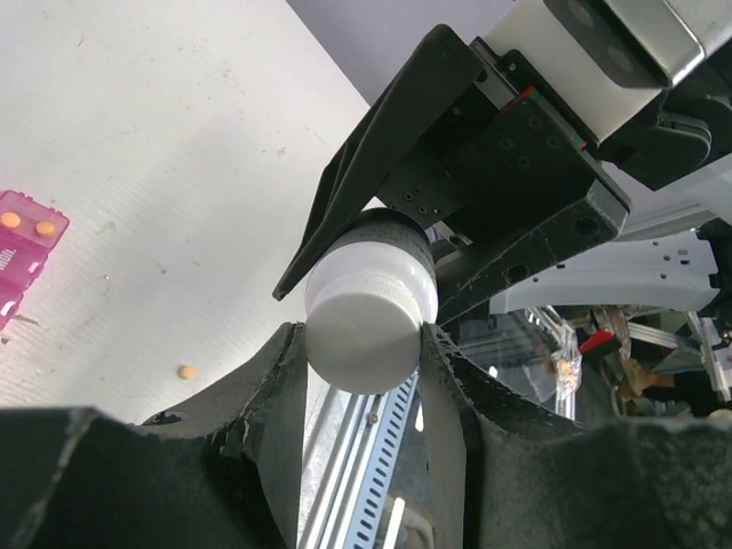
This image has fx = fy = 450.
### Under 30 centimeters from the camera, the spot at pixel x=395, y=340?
yes

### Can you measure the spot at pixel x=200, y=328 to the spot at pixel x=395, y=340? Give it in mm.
about 268 millimeters

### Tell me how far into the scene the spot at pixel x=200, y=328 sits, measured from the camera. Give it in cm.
about 36.6 centimeters

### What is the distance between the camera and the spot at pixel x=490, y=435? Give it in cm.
about 6.1 centimeters

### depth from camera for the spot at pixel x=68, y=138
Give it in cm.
about 33.1 centimeters

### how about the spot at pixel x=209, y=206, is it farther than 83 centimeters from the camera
no

